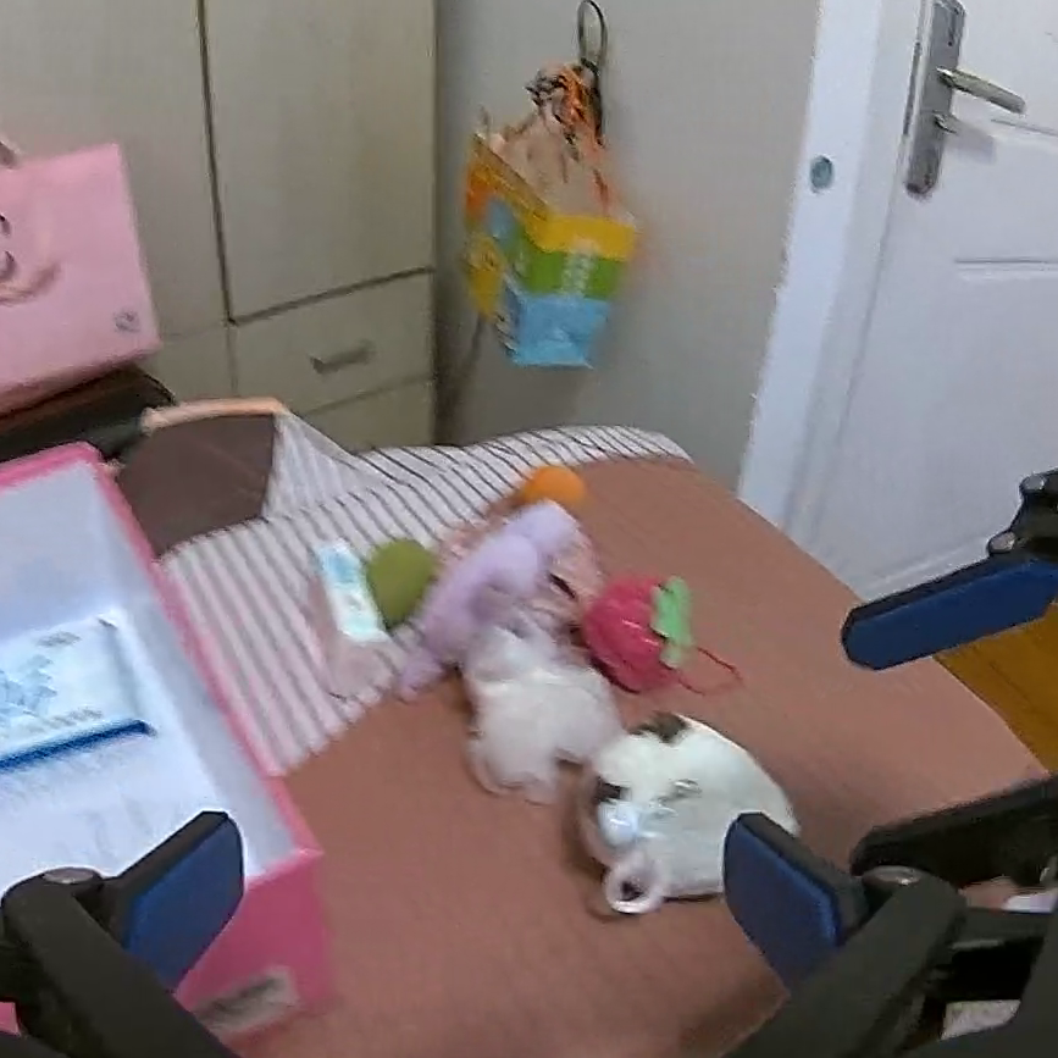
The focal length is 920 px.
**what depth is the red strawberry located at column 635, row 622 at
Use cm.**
46.7 cm.

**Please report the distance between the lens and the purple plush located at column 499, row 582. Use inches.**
16.3 in.

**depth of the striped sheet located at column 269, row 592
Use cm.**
52.7 cm.

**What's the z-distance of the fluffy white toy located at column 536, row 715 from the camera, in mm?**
418 mm.

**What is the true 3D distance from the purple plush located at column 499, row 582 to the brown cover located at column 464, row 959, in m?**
0.167 m.

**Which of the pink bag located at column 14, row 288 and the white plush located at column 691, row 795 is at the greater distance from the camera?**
The pink bag.

